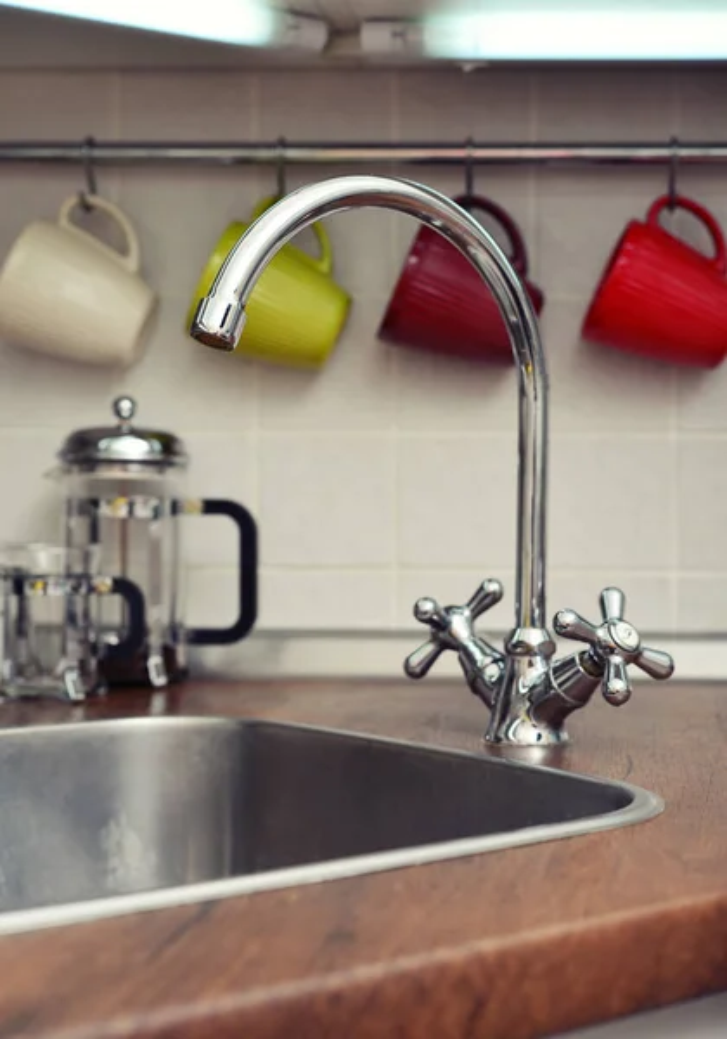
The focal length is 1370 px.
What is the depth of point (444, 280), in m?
1.17
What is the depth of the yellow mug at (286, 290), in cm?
118.8
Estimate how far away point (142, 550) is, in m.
1.17
